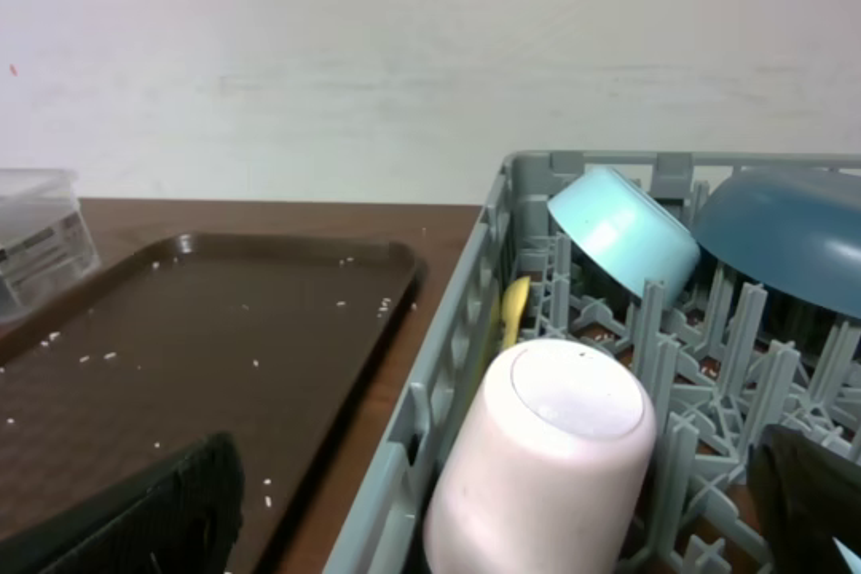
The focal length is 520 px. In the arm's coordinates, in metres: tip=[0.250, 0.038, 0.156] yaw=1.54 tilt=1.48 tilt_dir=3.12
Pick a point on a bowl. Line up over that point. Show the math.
Bowl: at (630, 236)
Spot straight below the gripper: below the picture
Offset right in the picture ≈ 0.086 m
Offset up in the picture ≈ 0.238 m
Picture right, in the arm's axes = (cos(yaw), sin(yaw)) = (cos(1.54), sin(1.54)) = (0.031, 1.000)
Picture up, in the arm's axes = (-sin(yaw), cos(yaw)) = (-1.000, 0.031)
Move = offset right · picture right + offset up · picture up = 0.086 · (0.031, 1.000) + 0.238 · (-1.000, 0.031) = (-0.235, 0.093) m
New position = tip + move = (0.250, 0.038) + (-0.235, 0.093) = (0.015, 0.131) m
Distance to move = √((-0.235)² + 0.093²) = 0.253 m
Lined up before the move (within 0.02 m)? 0.253 ≥ 0.02, so no
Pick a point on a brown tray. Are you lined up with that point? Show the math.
Brown tray: at (220, 319)
Spot straight below the gripper: below the picture
Offset right in the picture ≈ -0.236 m
Offset up in the picture ≈ 0.295 m
Picture right, in the arm's axes = (cos(yaw), sin(yaw)) = (cos(1.54), sin(1.54)) = (0.031, 1.000)
Picture up, in the arm's axes = (-sin(yaw), cos(yaw)) = (-1.000, 0.031)
Move = offset right · picture right + offset up · picture up = -0.236 · (0.031, 1.000) + 0.295 · (-1.000, 0.031) = (-0.302, -0.227) m
New position = tip + move = (0.250, 0.038) + (-0.302, -0.227) = (-0.052, -0.189) m
Distance to move = √((-0.302)² + (-0.227)²) = 0.378 m
Lined up (within 0.02 m)? 0.378 ≥ 0.02, so no
